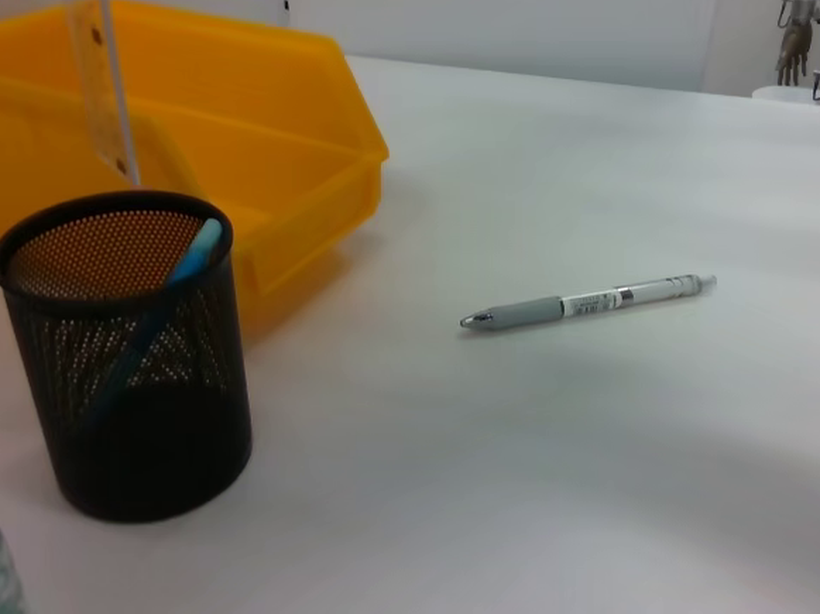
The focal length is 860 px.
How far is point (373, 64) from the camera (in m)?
0.828
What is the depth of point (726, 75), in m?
2.342
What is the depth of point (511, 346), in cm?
44.0
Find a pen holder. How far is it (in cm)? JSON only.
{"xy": [129, 362], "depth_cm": 30.2}
